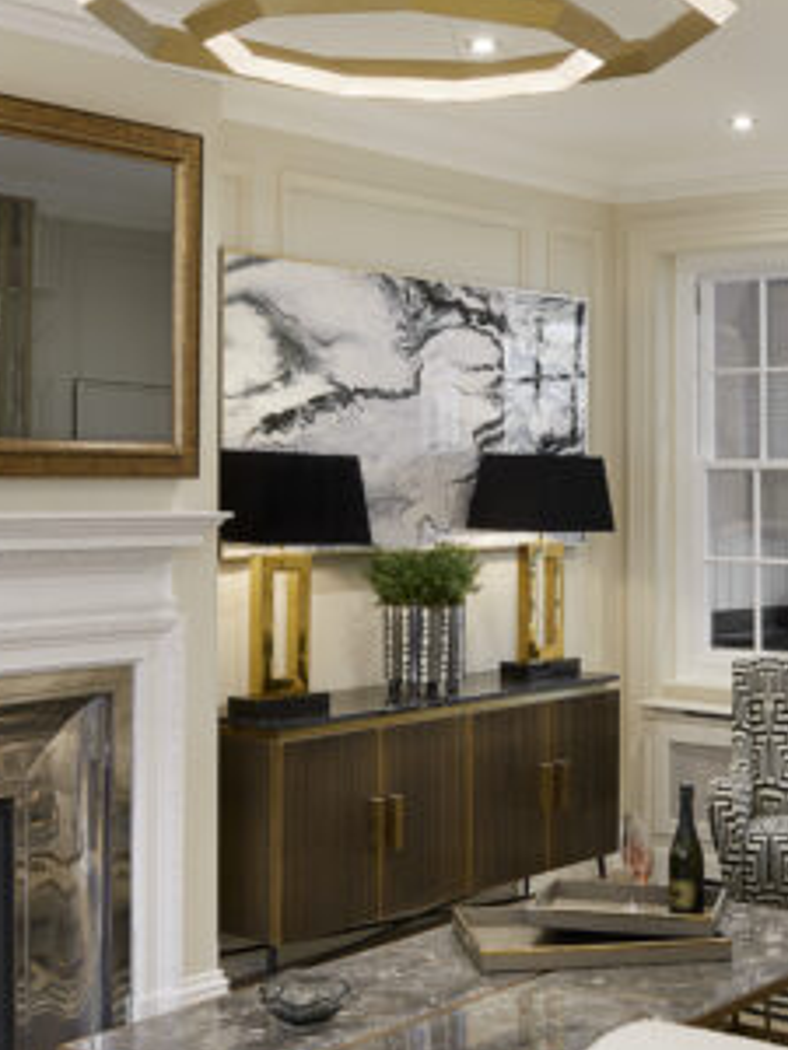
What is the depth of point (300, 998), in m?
3.344
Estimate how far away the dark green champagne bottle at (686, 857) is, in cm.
394.1
